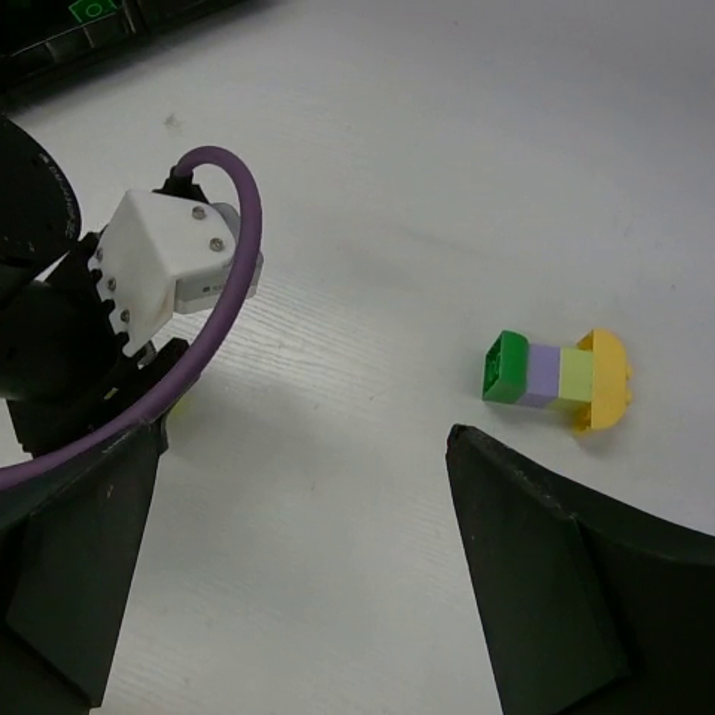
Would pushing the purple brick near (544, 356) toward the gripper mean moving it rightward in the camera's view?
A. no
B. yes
A.

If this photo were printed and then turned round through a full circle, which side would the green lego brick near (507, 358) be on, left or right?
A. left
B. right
B.

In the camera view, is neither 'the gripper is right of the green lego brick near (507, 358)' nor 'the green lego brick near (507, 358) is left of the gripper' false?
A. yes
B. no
B.

